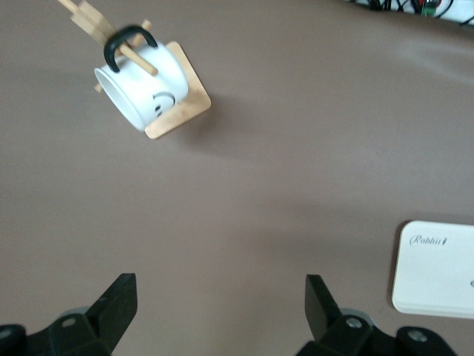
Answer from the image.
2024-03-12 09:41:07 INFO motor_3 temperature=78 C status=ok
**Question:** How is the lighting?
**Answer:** Fairly even, with soft shadows

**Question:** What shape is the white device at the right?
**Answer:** A rectangle with rounded corners

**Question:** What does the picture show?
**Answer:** A white mug with a black handle hangs on a wooden rack on a plain brownish-grey surface, with a white device at the right and black gripper fingers at the bottom.

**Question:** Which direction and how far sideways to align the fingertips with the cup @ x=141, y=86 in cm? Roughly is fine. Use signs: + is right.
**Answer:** -11

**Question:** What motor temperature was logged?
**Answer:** 78 C

